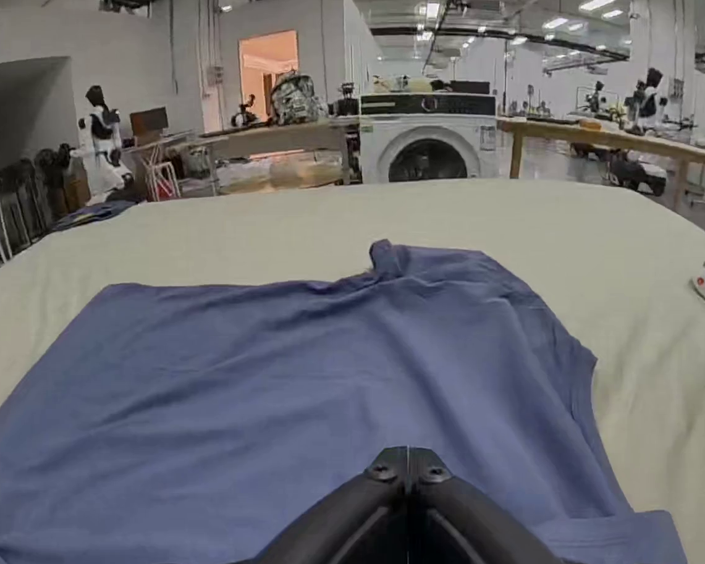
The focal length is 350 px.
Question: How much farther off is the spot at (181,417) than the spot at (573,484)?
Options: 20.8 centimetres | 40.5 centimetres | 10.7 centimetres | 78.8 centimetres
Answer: 10.7 centimetres

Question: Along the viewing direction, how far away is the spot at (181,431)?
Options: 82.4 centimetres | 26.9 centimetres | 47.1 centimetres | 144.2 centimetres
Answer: 26.9 centimetres

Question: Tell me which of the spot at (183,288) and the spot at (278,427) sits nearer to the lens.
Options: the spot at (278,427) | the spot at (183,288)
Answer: the spot at (278,427)

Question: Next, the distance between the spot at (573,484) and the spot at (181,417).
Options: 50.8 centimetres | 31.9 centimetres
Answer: 31.9 centimetres

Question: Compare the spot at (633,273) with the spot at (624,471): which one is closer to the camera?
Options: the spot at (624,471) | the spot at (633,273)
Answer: the spot at (624,471)

